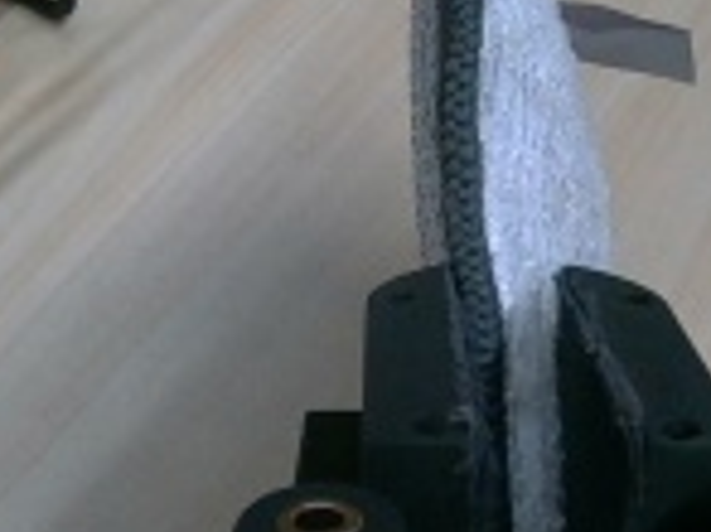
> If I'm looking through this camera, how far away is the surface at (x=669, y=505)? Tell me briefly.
Relative to the camera, the surface at (x=669, y=505) sits at a depth of 76 mm.
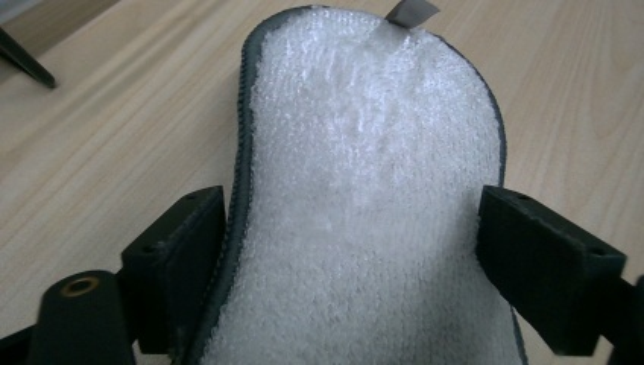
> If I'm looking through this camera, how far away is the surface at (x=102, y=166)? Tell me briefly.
Relative to the camera, the surface at (x=102, y=166) sits at a depth of 110 mm.
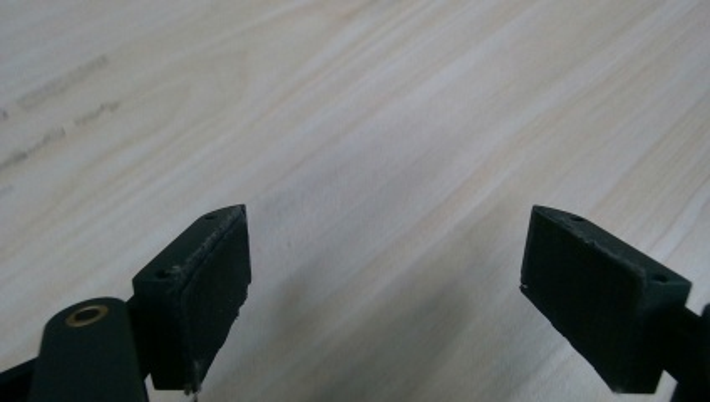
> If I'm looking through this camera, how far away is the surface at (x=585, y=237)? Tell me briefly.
Relative to the camera, the surface at (x=585, y=237) sits at a depth of 76 mm.
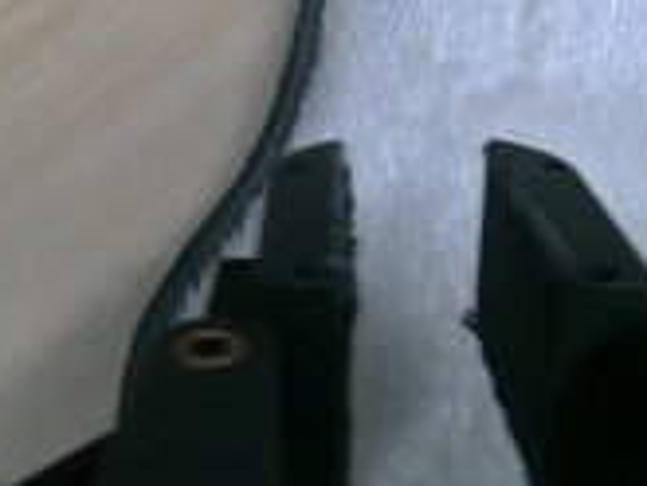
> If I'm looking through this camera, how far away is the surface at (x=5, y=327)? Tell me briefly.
Relative to the camera, the surface at (x=5, y=327) sits at a depth of 138 mm.
